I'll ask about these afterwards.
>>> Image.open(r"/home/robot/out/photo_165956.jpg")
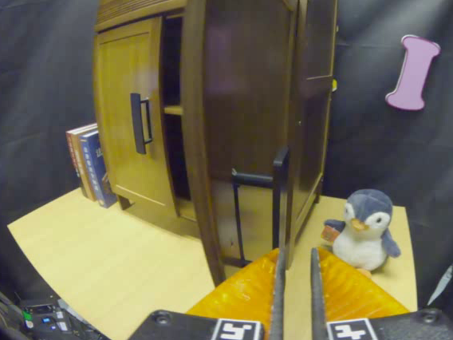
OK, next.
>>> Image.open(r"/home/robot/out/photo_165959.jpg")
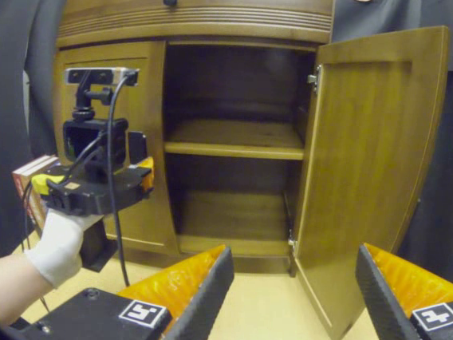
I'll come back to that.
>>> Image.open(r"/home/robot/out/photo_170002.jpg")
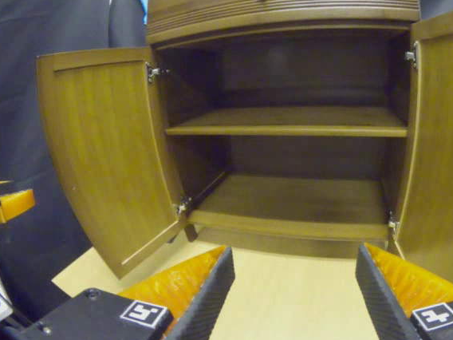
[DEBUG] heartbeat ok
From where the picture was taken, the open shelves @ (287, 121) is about 50.9 centimeters away.
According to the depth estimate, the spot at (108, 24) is 83.8 centimeters from the camera.
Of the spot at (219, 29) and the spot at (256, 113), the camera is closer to the spot at (219, 29).
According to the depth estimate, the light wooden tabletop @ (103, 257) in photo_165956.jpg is 59.9 centimeters from the camera.
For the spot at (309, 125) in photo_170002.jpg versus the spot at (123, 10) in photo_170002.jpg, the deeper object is the spot at (123, 10) in photo_170002.jpg.
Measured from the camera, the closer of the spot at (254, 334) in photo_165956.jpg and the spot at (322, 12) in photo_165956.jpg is the spot at (254, 334) in photo_165956.jpg.
